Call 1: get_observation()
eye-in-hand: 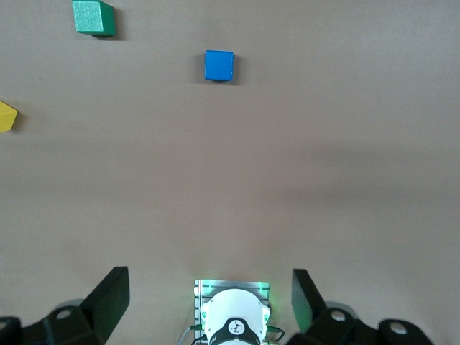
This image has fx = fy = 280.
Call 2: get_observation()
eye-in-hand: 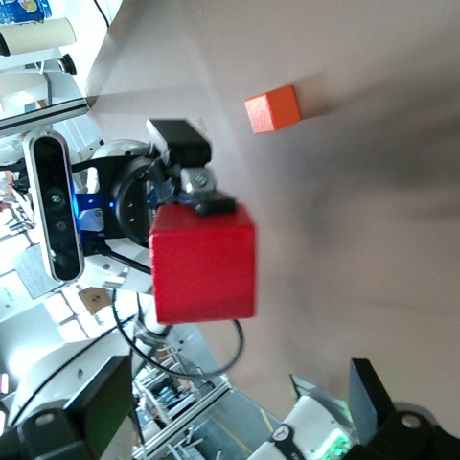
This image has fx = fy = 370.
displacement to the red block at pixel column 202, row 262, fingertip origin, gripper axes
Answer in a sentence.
28mm to the left, 34mm up and 65mm forward to get there.

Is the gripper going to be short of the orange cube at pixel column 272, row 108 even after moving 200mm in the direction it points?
Yes

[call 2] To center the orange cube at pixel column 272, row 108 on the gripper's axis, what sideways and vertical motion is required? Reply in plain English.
Needs 19mm to the right and 181mm up to point at the orange cube at pixel column 272, row 108.

